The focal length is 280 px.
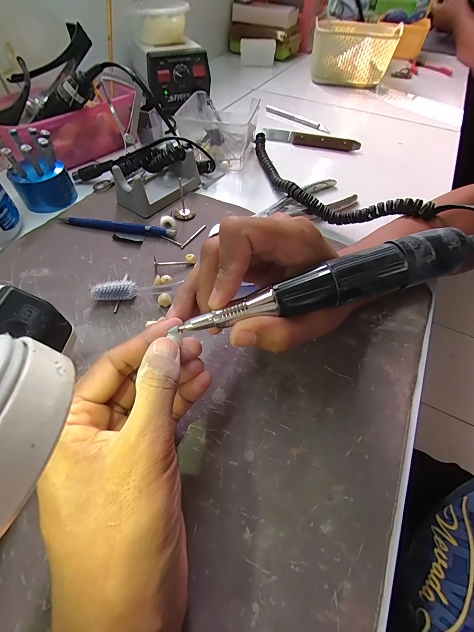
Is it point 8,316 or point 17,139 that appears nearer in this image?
point 8,316

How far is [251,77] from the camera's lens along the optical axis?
0.718 m

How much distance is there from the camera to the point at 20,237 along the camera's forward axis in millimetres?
296

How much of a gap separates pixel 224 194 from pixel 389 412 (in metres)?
0.327

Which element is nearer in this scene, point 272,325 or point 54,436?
point 54,436

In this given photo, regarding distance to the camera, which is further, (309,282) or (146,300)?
(146,300)

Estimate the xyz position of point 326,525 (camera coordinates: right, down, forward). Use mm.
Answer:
(51, 120, 158)

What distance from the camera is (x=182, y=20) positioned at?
1.477ft

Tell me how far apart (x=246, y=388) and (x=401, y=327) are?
14.6 centimetres

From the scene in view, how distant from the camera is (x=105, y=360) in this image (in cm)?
14.7

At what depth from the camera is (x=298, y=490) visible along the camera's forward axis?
16.8 cm

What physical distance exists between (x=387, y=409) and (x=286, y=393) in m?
0.073

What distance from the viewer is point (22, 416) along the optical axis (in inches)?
2.55

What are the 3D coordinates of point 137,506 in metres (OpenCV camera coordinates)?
(-0.036, 0.070, 0.101)

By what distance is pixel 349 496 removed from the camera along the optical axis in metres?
0.167

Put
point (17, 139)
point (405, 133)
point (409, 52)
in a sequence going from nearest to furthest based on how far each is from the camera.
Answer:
point (17, 139)
point (405, 133)
point (409, 52)

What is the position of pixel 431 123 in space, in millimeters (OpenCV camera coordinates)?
(353, -350, 512)

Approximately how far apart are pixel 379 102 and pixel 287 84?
233 mm

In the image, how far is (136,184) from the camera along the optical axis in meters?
0.299

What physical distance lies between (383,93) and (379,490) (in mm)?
762

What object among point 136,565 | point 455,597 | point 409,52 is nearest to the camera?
point 136,565

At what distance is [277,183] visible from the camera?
0.349m

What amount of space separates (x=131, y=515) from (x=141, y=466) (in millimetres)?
16
